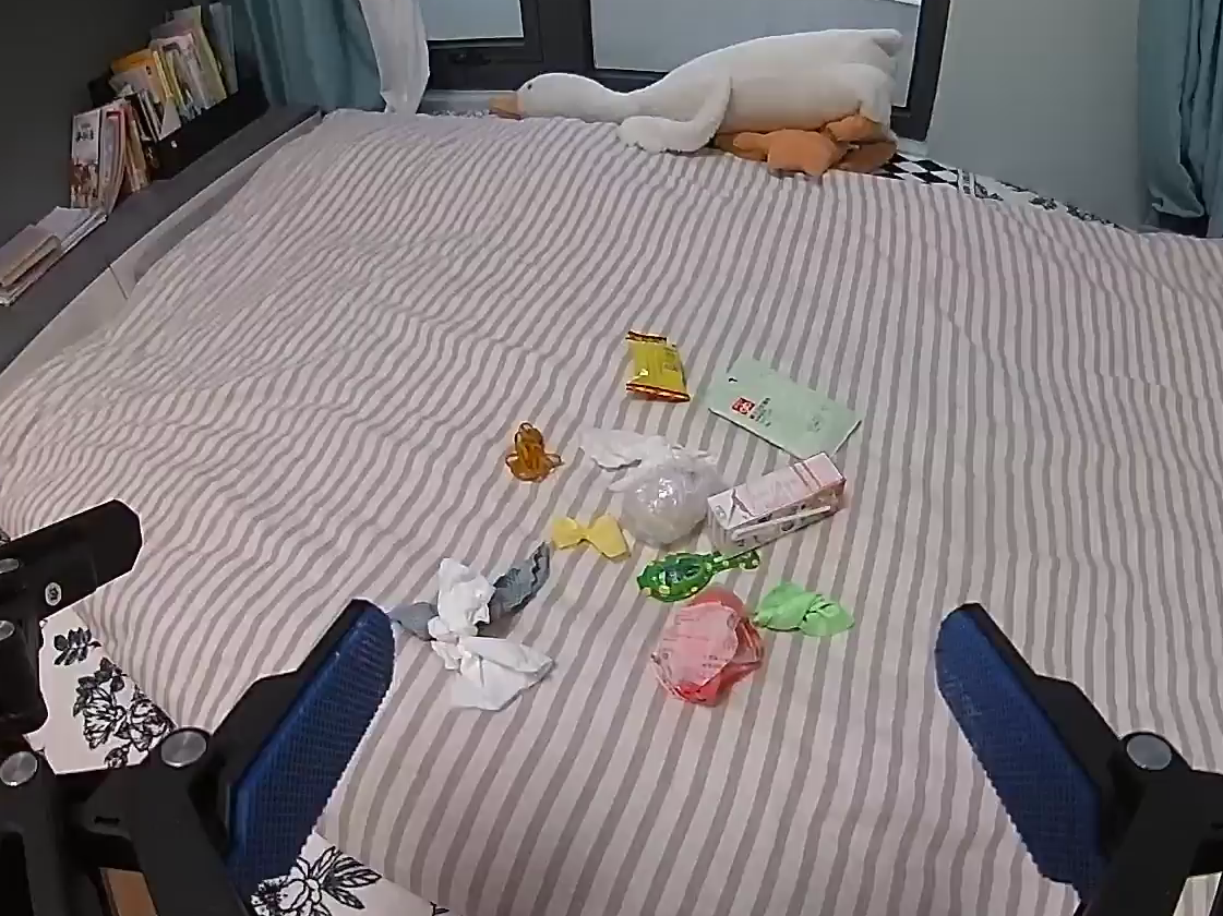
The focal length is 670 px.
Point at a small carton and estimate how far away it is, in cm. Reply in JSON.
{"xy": [805, 492], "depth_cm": 55.8}
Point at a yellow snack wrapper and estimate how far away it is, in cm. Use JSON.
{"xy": [660, 378], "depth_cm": 68.2}
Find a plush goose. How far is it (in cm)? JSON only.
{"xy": [805, 79], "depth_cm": 96.6}
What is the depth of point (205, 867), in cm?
4.6
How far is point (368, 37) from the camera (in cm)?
121.6
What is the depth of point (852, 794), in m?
0.399
